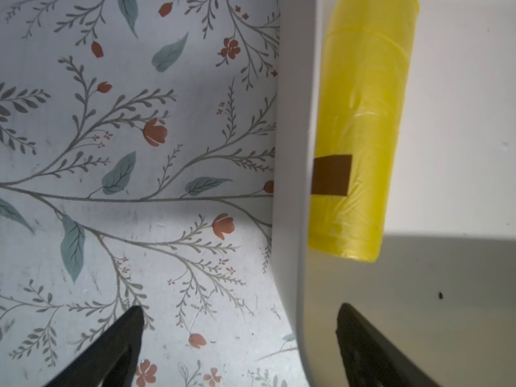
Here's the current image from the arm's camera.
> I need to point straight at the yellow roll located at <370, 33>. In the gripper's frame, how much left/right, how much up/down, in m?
0.07 m right, then 0.11 m up
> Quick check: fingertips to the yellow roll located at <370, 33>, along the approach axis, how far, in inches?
roughly 3 in
